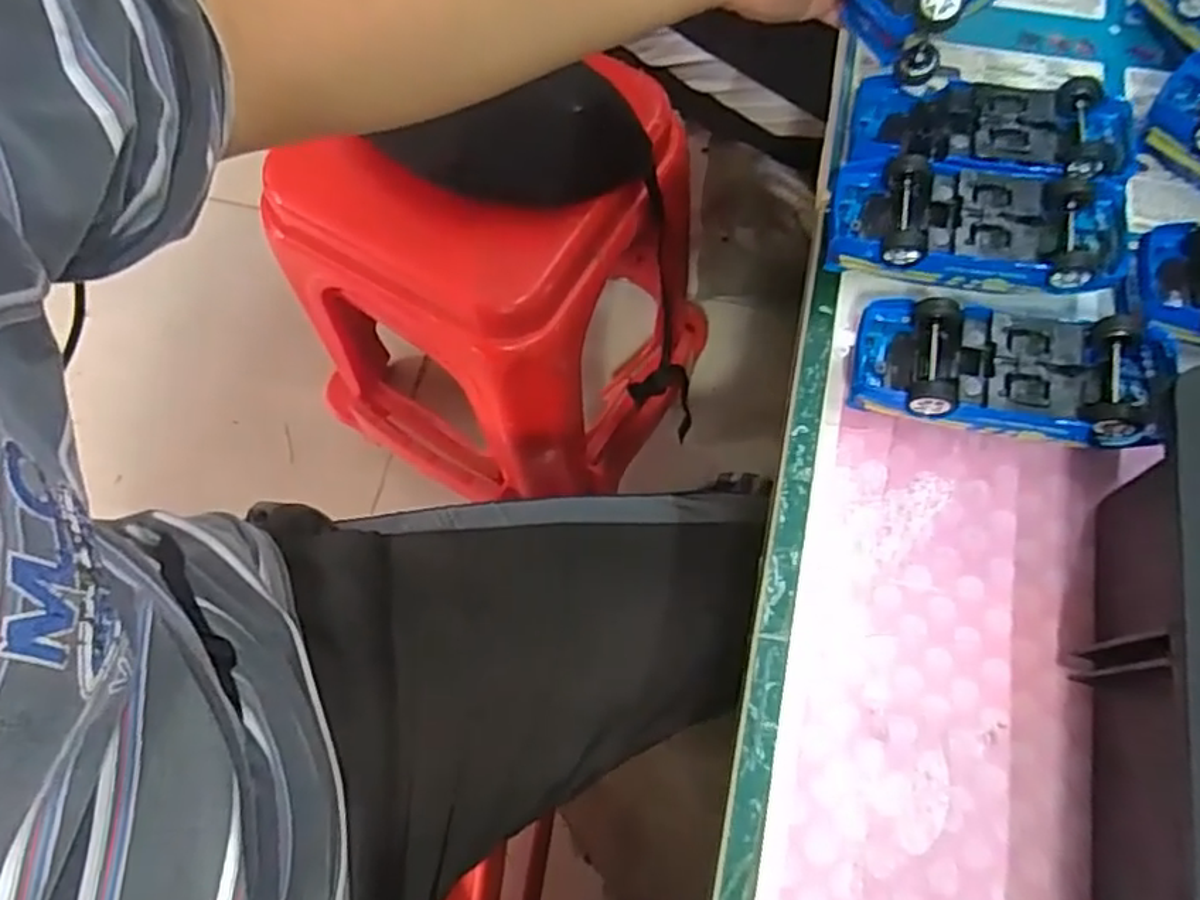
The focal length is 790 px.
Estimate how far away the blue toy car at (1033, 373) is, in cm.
36.4
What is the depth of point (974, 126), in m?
0.386
